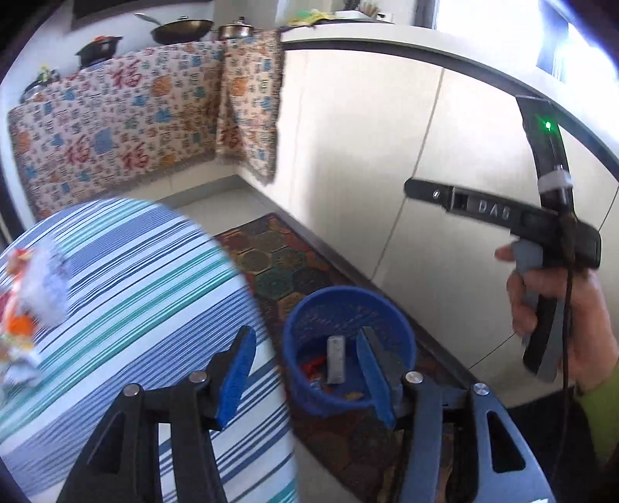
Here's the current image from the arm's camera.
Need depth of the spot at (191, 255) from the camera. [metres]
The spot at (191, 255) sits about 0.207 metres away.

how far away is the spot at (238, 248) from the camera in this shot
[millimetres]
851 millimetres or so.

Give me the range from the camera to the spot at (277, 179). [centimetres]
About 84.8 centimetres.

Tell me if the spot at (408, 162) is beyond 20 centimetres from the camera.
Yes

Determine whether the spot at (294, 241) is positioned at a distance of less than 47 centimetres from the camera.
No

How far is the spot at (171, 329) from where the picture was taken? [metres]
The depth is 0.152 metres.

